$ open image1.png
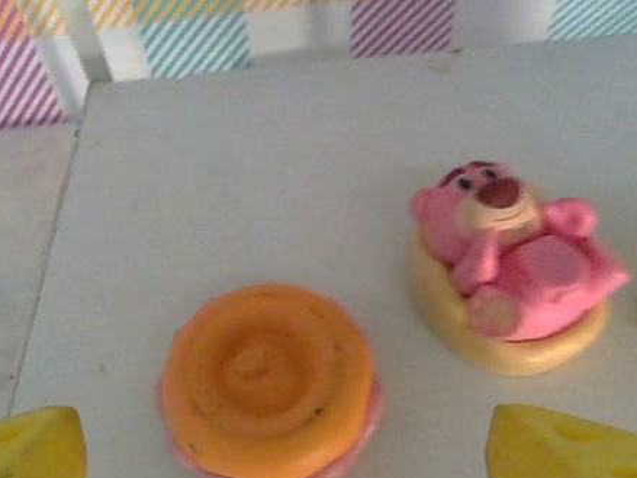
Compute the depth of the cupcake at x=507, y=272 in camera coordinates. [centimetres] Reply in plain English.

The depth at the cupcake at x=507, y=272 is 15.0 centimetres.

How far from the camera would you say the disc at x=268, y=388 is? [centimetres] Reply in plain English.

The distance from the camera to the disc at x=268, y=388 is 15.0 centimetres.

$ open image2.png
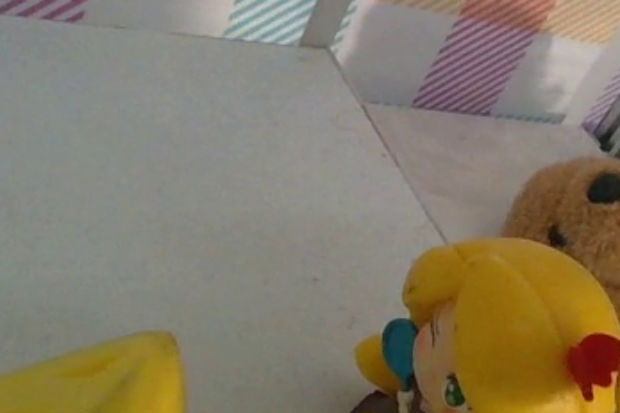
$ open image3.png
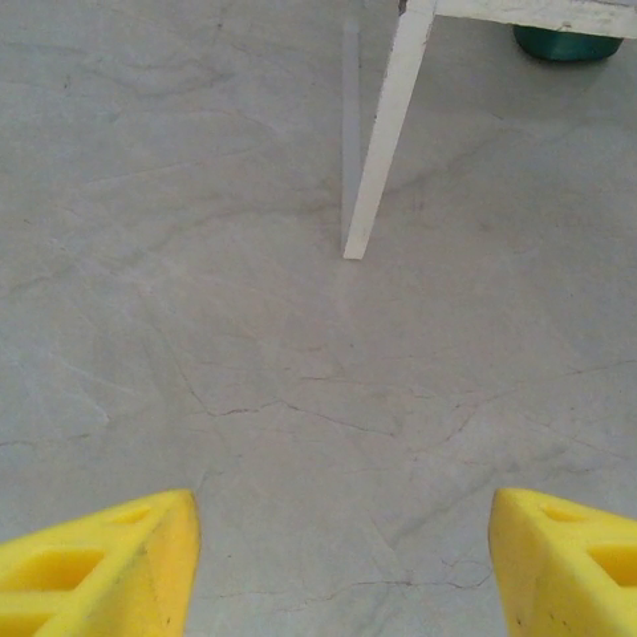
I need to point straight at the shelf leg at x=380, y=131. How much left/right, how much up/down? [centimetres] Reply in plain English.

To face the shelf leg at x=380, y=131 head-on, the hand should translate 1.6 centimetres to the right and 4.8 centimetres up.

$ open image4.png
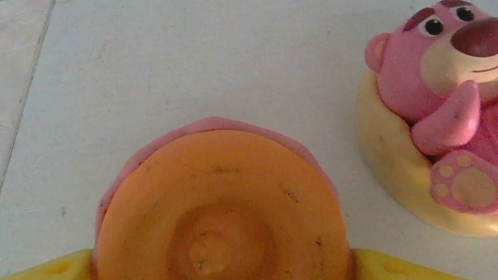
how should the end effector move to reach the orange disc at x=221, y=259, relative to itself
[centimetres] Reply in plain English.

For the jaws to reach the orange disc at x=221, y=259, they need to travel 0.1 centimetres to the left, 1.5 centimetres up and 1.0 centimetres back.

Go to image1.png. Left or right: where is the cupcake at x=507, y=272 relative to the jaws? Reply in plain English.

To reach the cupcake at x=507, y=272, the hand has to go right.

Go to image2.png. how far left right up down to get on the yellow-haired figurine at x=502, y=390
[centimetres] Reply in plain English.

The gripper is lined up with the yellow-haired figurine at x=502, y=390 once it moves 1.4 centimetres to the right and 0.4 centimetres down.

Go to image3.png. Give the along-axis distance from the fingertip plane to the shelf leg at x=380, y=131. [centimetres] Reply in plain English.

The along-axis distance from the fingertips to the shelf leg at x=380, y=131 works out to 15.8 centimetres.

